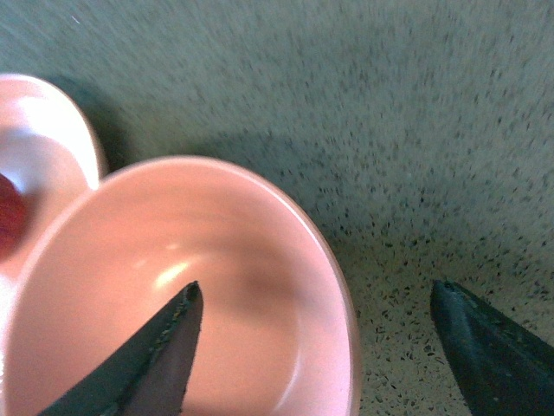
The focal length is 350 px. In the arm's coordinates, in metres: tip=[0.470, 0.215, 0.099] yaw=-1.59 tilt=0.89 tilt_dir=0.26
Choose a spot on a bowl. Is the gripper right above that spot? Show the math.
Bowl: pixel (170, 223)
Spot straight below the gripper: (338, 303)
Gap right in the picture ≈ -0.077 m
Gap up in the picture ≈ 0.037 m
Picture right, in the arm's axes = (cos(yaw), sin(yaw)) = (cos(-1.59), sin(-1.59)) = (-0.019, -1.000)
Picture up, in the arm's axes = (-sin(yaw), cos(yaw)) = (1.000, -0.019)
Move = gap right × picture right + gap up × picture up = -0.077 × (-0.019, -1.000) + 0.037 × (1.000, -0.019) = (0.038, 0.076) m
Target = tip + move = (0.470, 0.215) + (0.038, 0.076) = (0.508, 0.291) m
Distance to move = √(0.038² + 0.076²) = 0.085 m
Lined up (within 0.02 m)? 0.085 ≥ 0.02, so no
